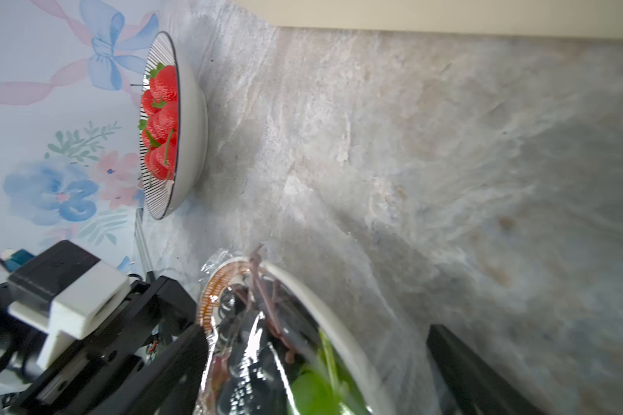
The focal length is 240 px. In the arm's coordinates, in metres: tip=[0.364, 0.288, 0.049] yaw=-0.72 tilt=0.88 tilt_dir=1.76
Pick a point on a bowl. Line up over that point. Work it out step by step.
Bowl: at (159, 198)
Spot straight below the gripper: (373, 310)
Offset right in the image ≈ -0.306 m
Offset up in the image ≈ 0.058 m
Image right, in the arm's axes = (cos(yaw), sin(yaw)) = (cos(-0.72), sin(-0.72)) = (0.752, -0.659)
Image up, in the arm's axes = (-sin(yaw), cos(yaw)) = (0.659, 0.752)
Move = offset right × image right + offset up × image up = -0.306 × (0.752, -0.659) + 0.058 × (0.659, 0.752) = (-0.192, 0.245) m
Goal = tip + move = (0.364, 0.288) + (-0.192, 0.245) = (0.172, 0.533) m
Distance to move = √((-0.192)² + 0.245²) = 0.311 m
Already lined up (within 0.02 m)? 0.311 ≥ 0.02, so no
